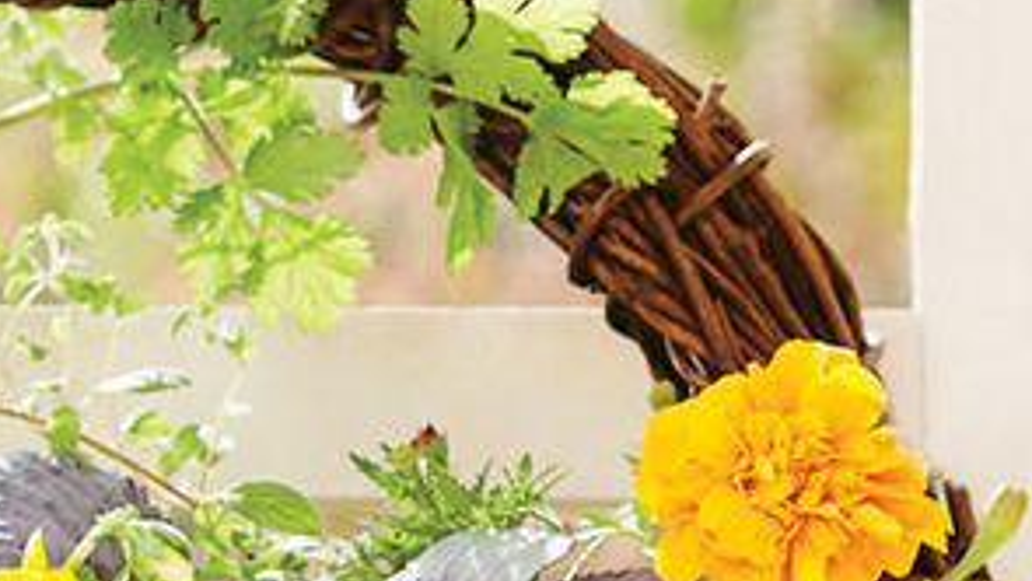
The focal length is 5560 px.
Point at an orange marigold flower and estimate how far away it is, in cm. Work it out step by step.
Location: (785, 491)
Edges: (638, 474), (939, 512)
Size in pixels = sqrt((939 - 638)^2 + (512 - 474)^2) = 303 px
Physical size ≈ 5.6 cm
Depth = focal length * physical size / size in pixels = 5560 * 5.6 / 303 = 102.8 cm
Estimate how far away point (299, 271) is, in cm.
112.4
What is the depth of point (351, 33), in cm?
108.8
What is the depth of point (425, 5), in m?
1.07
